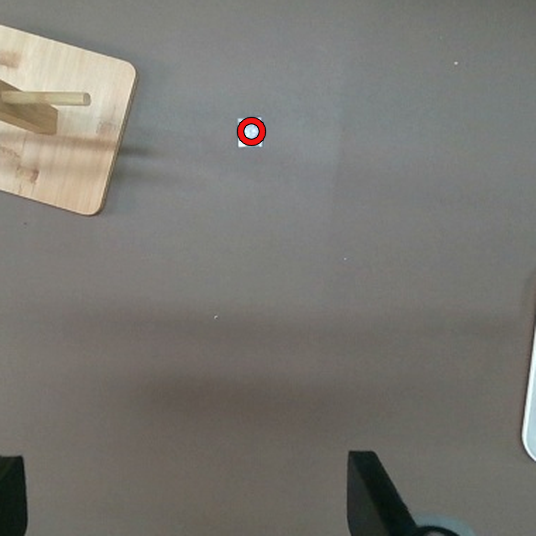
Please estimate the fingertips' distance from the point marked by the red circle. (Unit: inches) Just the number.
17.2
